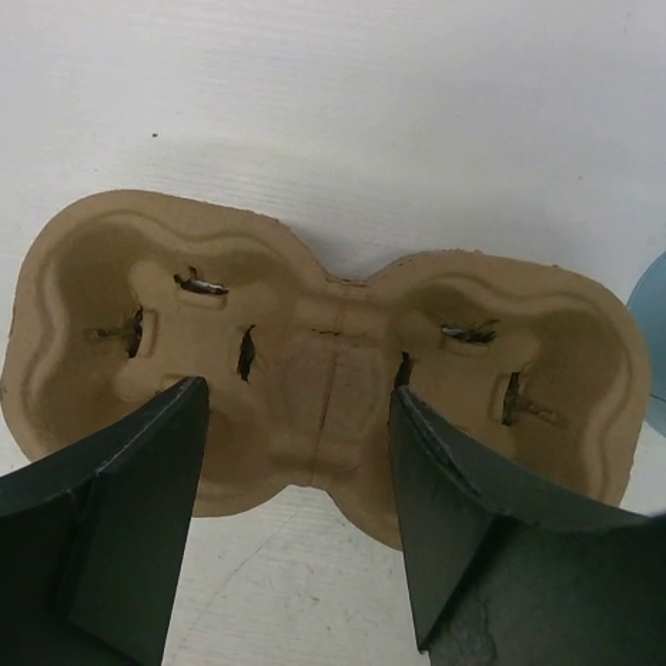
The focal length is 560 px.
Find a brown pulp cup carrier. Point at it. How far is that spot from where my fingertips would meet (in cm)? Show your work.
Where the fingertips would meet: at (296, 394), depth ≈ 14.9 cm
Brown pulp cup carrier: at (149, 288), depth ≈ 22.3 cm
Ahead = object depth - fingertip depth = 22.3 - 14.9 = 7.4 cm
Right of the fingertips ≈ -6.1 cm
Down from the fingertips ≈ -3.4 cm
Total distance = √(ahead² + right² + down²) = √(7.4² + (-6.1)² + (-3.4)²) = 10.2 cm
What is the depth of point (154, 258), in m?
0.207
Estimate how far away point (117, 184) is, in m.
0.245
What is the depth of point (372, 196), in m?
0.245
